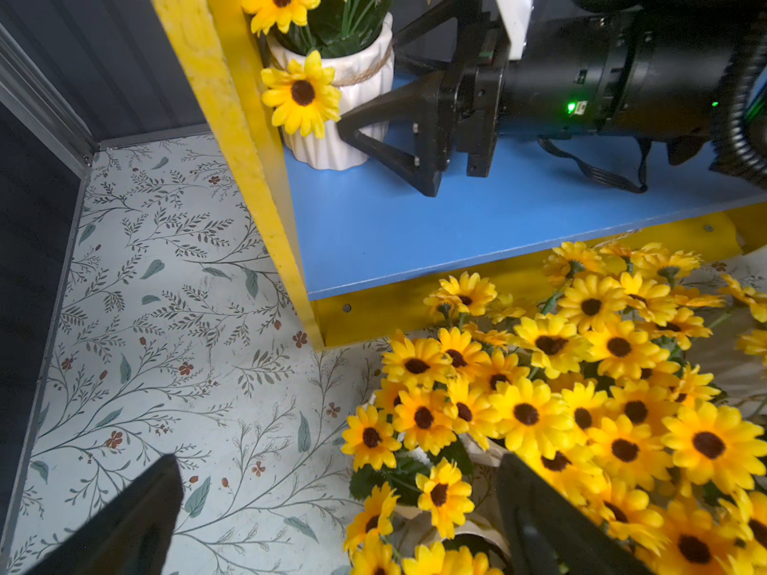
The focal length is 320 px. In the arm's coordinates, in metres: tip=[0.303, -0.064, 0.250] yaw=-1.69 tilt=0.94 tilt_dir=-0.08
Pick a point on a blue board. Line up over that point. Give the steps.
Blue board: at (379, 234)
Going straight down, the gripper lands at: (349, 464)
Error right in the picture ≈ 0.027 m
Error up in the picture ≈ 0.142 m
Picture right, in the arm's axes = (cos(yaw), sin(yaw)) = (cos(-1.69), sin(-1.69)) = (-0.119, -0.993)
Picture up, in the arm's axes = (-sin(yaw), cos(yaw)) = (0.993, -0.119)
Move = error right × picture right + error up × picture up = 0.027 × (-0.119, -0.993) + 0.142 × (0.993, -0.119) = (0.138, -0.044) m
New position = tip + move = (0.303, -0.064) + (0.138, -0.044) = (0.441, -0.108) m
Distance to move = √(0.138² + (-0.044)²) = 0.145 m
Lined up to begin with (within 0.02 m)? 0.145 ≥ 0.02, so no
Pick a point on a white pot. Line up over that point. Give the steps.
White pot: at (325, 154)
Going straight down, the gripper lands at: (349, 464)
Error right in the picture ≈ -0.013 m
Error up in the picture ≈ 0.197 m
Picture right, in the arm's axes = (cos(yaw), sin(yaw)) = (cos(-1.69), sin(-1.69)) = (-0.119, -0.993)
Picture up, in the arm's axes = (-sin(yaw), cos(yaw)) = (0.993, -0.119)
Move = error right × picture right + error up × picture up = -0.013 × (-0.119, -0.993) + 0.197 × (0.993, -0.119) = (0.197, -0.011) m
New position = tip + move = (0.303, -0.064) + (0.197, -0.011) = (0.500, -0.075) m
Distance to move = √(0.197² + (-0.011)²) = 0.197 m
Lined up to begin with (within 0.02 m)? 0.197 ≥ 0.02, so no
